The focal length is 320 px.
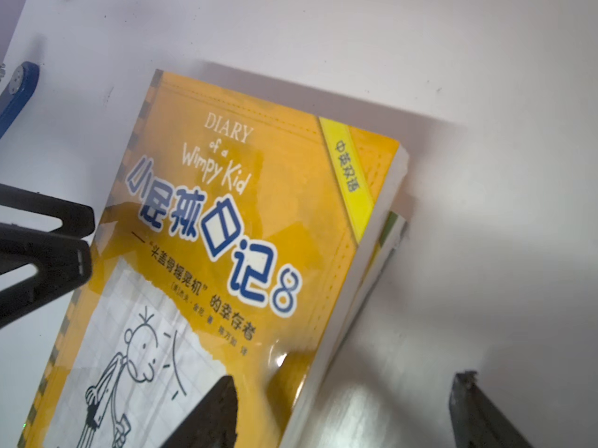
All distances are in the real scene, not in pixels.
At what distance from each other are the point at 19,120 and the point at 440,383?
442mm

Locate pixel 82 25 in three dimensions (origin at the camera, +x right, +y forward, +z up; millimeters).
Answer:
(-192, 306, 167)

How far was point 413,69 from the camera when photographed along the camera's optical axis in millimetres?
117

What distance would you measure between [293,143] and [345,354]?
78mm

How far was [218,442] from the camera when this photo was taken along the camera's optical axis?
0.285 ft

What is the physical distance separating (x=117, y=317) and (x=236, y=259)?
82 mm

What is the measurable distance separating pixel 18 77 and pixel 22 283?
326 mm

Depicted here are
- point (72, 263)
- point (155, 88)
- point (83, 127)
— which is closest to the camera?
point (72, 263)

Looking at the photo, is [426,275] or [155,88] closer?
[426,275]

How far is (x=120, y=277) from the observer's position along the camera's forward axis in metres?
0.174

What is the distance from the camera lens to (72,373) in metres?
0.184

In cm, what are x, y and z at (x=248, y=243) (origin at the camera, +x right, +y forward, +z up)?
(-1.9, 12.5, -0.7)

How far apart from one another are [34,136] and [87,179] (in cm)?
12.8

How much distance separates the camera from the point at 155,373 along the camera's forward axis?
0.478ft

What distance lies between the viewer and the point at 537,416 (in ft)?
0.279

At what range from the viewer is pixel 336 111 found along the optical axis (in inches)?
5.38

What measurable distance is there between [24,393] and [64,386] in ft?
0.376

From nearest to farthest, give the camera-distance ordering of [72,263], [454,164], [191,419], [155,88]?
[191,419] → [454,164] → [72,263] → [155,88]

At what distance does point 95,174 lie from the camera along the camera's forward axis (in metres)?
0.251

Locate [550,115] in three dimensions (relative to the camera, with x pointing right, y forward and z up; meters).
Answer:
(0.079, 0.089, 0.032)

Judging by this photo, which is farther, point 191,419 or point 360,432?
point 360,432

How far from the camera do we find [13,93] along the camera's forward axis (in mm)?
349

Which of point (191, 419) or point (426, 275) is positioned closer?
point (191, 419)
